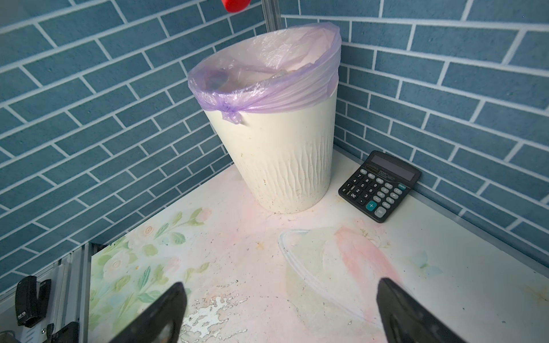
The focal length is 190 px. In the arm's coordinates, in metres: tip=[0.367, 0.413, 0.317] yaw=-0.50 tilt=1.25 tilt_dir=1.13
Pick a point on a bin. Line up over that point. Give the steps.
Bin: at (282, 154)
Spot straight below the gripper: below the image
Error right in the image ≈ -0.009 m
Error up in the image ≈ 0.231 m
Image right, in the arm's axes = (cos(yaw), sin(yaw)) = (cos(-0.50), sin(-0.50)) = (0.878, -0.479)
Image up, in the arm's axes = (-sin(yaw), cos(yaw)) = (0.479, 0.878)
Move = error right × image right + error up × image up = -0.009 × (0.878, -0.479) + 0.231 × (0.479, 0.878) = (0.103, 0.207) m
New position = tip + move = (0.367, 0.413) + (0.103, 0.207) = (0.470, 0.620) m
Distance to move = √(0.103² + 0.207²) = 0.231 m
Already lined up (within 0.02 m)? 0.231 ≥ 0.02, so no
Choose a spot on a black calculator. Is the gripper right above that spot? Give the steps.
Black calculator: at (380, 187)
Spot straight below the gripper: below the image
Error right in the image ≈ 0.194 m
Error up in the image ≈ 0.271 m
Image right, in the arm's axes = (cos(yaw), sin(yaw)) = (cos(-0.50), sin(-0.50)) = (0.878, -0.479)
Image up, in the arm's axes = (-sin(yaw), cos(yaw)) = (0.479, 0.878)
Move = error right × image right + error up × image up = 0.194 × (0.878, -0.479) + 0.271 × (0.479, 0.878) = (0.300, 0.145) m
New position = tip + move = (0.367, 0.413) + (0.300, 0.145) = (0.667, 0.558) m
Distance to move = √(0.300² + 0.145²) = 0.333 m
Lined up (within 0.02 m)? 0.333 ≥ 0.02, so no
